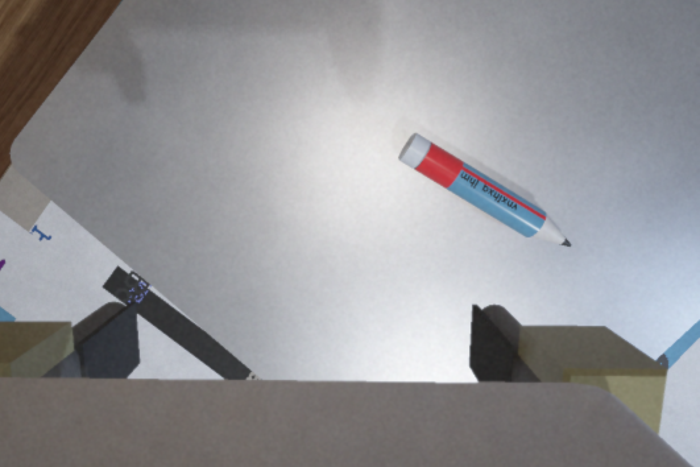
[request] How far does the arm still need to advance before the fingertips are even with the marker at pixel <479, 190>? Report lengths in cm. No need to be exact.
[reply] 10cm
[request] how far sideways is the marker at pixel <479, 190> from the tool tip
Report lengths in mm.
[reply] right 85mm
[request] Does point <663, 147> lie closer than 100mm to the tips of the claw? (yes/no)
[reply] no
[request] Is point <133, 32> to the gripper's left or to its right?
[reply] left
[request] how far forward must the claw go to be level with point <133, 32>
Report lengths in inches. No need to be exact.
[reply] 5in
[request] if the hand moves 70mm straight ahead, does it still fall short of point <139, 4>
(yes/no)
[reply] yes
